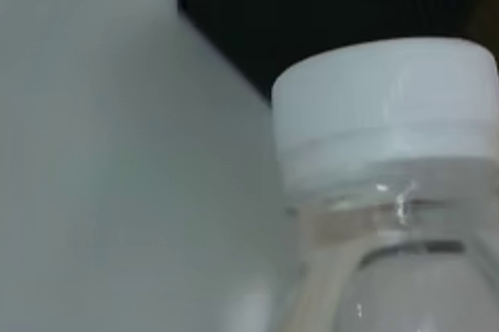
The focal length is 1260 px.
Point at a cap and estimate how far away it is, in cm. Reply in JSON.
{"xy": [358, 109], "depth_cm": 17.0}
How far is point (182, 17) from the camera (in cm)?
30.2
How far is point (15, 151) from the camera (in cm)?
29.0
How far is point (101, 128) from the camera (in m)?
0.292
